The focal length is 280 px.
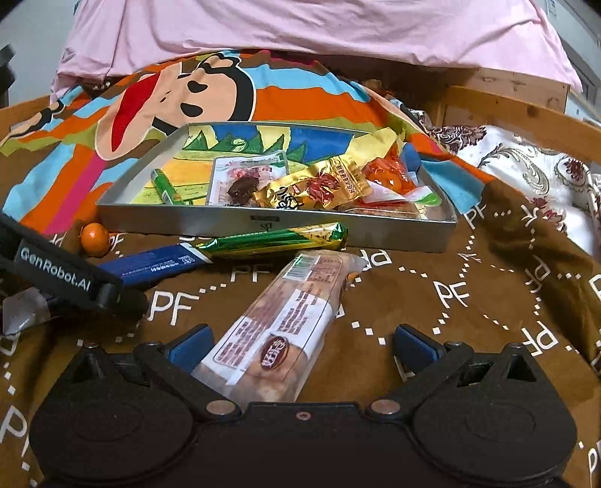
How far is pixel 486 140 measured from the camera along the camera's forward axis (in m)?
0.349

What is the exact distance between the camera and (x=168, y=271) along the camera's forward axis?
185 mm

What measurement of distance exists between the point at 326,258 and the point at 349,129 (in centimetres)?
30.2

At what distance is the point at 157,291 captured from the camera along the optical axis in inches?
6.68

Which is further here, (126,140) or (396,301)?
(126,140)

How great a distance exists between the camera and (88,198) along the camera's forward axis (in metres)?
0.240

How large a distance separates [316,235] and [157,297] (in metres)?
0.112

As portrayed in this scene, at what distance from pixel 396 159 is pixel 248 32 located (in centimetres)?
53.7

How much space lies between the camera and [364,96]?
491mm

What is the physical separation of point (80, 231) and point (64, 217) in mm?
60

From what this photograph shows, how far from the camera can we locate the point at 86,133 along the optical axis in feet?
1.035

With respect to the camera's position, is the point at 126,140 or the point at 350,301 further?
the point at 126,140

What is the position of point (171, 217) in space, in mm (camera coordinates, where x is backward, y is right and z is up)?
(-226, -116, 37)

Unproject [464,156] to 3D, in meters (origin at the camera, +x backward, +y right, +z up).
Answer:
(-0.381, 0.260, 0.166)

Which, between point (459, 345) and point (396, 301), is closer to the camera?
point (459, 345)

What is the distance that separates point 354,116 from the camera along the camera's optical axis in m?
0.450

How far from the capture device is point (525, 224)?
0.191 metres

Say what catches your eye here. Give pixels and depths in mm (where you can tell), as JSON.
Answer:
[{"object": "blanket", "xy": [469, 300], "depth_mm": 173}, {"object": "tray", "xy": [262, 225]}, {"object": "cake bar", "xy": [280, 330], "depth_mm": 116}]
